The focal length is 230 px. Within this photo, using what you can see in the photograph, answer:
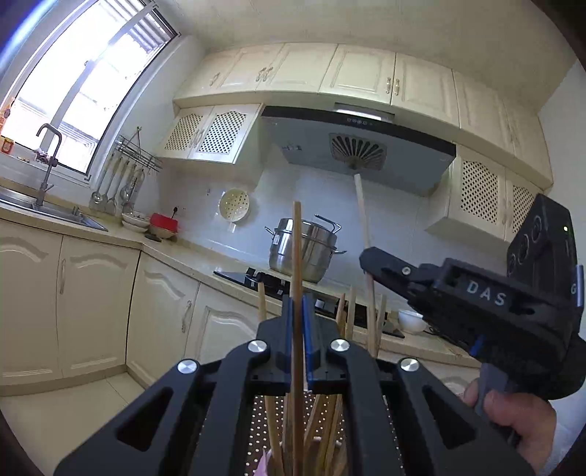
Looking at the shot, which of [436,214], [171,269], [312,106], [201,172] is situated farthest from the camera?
[201,172]

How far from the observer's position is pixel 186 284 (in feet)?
2.598

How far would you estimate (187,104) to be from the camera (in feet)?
4.195

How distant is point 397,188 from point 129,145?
171.3cm

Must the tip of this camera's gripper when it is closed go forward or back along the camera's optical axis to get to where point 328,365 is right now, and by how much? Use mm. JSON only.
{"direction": "back", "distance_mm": 55}

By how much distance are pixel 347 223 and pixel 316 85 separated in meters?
0.787

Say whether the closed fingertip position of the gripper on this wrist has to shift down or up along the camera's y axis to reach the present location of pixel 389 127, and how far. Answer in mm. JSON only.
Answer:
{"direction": "up", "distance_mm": 511}

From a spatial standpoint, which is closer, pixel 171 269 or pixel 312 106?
pixel 171 269

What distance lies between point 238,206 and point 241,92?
0.725m

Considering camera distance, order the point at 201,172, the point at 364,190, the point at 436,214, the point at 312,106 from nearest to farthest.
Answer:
the point at 436,214
the point at 312,106
the point at 364,190
the point at 201,172

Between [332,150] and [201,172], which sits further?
[201,172]

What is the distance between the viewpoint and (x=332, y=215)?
4.187 feet

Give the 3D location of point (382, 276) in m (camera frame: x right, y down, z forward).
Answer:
(0.052, 0.019, 0.125)

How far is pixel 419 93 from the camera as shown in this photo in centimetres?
81.9

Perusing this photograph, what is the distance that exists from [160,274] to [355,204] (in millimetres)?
1076

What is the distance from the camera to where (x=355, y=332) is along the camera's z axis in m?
0.630

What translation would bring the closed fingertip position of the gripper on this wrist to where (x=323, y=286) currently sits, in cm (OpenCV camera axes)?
(12.9, 15.1, 86.7)

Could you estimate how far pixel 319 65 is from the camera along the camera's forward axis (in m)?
0.978

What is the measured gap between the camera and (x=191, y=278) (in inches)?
31.06

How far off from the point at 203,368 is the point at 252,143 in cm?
131.3

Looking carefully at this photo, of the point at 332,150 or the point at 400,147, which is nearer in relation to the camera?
the point at 400,147

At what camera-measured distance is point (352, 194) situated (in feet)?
4.155

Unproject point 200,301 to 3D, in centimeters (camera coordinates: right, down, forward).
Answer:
(-35.0, 21.2, 76.8)

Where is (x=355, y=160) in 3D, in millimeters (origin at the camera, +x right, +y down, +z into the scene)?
(307, -430, 1067)

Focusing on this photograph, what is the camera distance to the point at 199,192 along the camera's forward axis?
1.524 m

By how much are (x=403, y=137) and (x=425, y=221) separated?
1.896 ft

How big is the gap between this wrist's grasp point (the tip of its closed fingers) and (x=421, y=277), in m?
0.073
